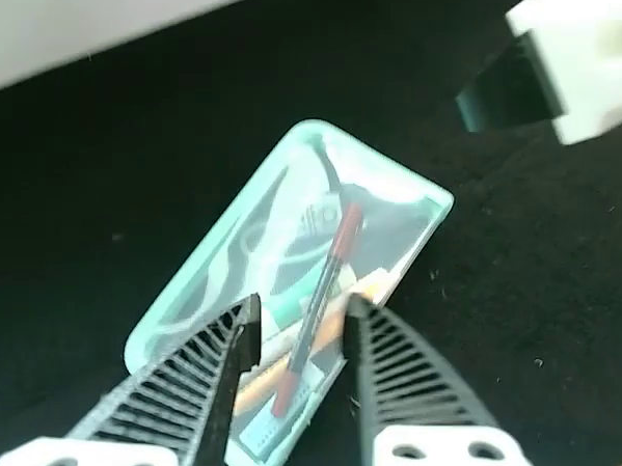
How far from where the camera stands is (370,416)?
0.087 m

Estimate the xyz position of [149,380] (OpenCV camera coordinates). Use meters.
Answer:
(-0.034, 0.031, 0.098)

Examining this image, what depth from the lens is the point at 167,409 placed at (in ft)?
0.300

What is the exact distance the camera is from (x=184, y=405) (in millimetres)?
92

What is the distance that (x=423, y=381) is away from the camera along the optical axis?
9.7 cm

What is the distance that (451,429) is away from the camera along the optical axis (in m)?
0.079

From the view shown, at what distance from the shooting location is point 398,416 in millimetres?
86

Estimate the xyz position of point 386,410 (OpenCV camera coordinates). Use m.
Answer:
(0.014, 0.033, 0.088)

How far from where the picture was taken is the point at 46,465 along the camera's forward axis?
0.237 feet

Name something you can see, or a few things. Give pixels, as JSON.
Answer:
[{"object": "red pen", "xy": [334, 247]}, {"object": "pouch", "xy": [292, 225]}]

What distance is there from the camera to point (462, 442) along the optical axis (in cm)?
7.7
